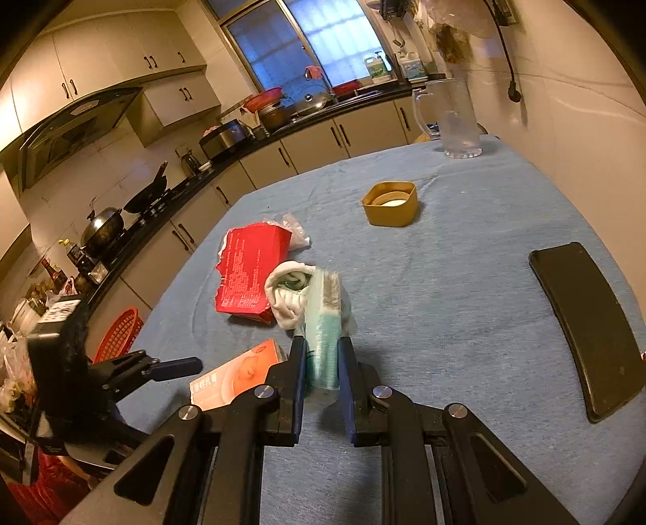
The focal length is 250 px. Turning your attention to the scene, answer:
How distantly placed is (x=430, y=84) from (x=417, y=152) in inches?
6.33

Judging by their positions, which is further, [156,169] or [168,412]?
[156,169]

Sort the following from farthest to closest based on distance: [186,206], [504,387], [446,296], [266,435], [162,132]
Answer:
[162,132], [186,206], [446,296], [504,387], [266,435]

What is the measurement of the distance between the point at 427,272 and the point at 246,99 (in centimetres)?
222.0

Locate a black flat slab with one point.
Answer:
(586, 331)

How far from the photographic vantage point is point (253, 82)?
1.585 metres

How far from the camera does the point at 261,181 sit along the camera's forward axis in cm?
163.8

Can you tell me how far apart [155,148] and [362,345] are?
207.9cm

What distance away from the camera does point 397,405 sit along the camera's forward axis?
0.070m

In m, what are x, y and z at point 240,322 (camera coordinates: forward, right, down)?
(0.280, -0.092, 0.052)

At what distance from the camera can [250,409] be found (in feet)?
0.225

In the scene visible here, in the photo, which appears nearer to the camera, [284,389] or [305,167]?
[284,389]

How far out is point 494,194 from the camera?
257mm

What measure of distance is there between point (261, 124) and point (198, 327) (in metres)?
1.553

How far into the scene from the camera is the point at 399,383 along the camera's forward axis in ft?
0.525

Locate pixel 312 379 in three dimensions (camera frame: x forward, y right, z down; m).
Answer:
(0.107, -0.003, 0.046)

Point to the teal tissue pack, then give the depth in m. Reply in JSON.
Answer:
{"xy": [323, 323], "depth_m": 0.121}

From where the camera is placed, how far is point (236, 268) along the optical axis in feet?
0.924

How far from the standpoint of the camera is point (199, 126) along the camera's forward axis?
1.813 metres
